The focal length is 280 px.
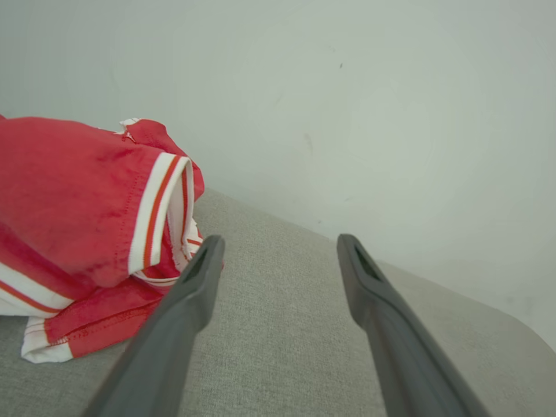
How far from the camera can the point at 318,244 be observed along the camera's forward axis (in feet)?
1.385

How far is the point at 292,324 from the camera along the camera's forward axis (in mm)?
250

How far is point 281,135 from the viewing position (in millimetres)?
635

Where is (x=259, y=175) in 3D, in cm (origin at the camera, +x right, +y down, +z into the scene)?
(-4.2, -7.7, 67.8)

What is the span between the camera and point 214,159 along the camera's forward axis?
0.655m

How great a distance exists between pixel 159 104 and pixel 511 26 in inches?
28.65

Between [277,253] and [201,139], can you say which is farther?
[201,139]

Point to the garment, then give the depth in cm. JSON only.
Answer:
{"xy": [29, 220], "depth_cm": 12.8}

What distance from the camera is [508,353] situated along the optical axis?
0.410m

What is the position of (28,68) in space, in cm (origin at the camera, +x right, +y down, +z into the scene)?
(-50.3, -28.5, 55.1)

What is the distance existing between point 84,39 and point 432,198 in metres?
0.844

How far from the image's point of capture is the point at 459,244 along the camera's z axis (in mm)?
794

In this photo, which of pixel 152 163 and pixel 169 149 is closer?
pixel 152 163

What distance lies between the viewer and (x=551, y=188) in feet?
2.366

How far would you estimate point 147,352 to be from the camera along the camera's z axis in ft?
0.196

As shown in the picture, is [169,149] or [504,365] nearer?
[169,149]

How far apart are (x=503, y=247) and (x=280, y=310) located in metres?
0.850

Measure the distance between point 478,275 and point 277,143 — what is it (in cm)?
74.4
